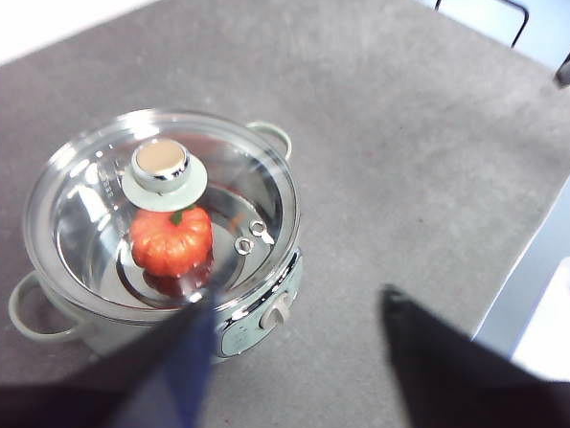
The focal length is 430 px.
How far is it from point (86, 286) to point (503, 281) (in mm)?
471

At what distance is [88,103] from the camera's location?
0.68m

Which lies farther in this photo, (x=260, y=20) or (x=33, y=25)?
(x=260, y=20)

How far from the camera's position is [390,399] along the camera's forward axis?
448 mm

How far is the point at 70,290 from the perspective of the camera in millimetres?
354

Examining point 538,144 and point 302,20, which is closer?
point 538,144

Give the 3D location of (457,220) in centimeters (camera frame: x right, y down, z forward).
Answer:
(23.7, 0.9, 59.2)

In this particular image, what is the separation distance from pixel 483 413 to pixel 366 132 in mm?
639

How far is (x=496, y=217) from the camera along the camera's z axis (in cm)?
59.9

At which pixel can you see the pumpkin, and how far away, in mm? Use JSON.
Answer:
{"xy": [171, 241], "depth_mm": 429}

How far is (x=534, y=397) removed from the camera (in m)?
0.06

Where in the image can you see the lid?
[164,213]

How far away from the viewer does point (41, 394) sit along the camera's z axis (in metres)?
0.06

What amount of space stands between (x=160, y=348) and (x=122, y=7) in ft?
2.96

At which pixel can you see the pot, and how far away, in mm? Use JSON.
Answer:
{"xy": [260, 317], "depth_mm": 389}

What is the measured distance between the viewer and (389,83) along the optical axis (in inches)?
30.03

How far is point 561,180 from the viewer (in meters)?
0.65

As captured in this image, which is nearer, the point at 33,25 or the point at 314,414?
the point at 314,414

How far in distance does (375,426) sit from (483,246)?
0.28 m

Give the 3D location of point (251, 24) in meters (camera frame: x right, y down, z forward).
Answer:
(-0.064, -0.367, 0.845)
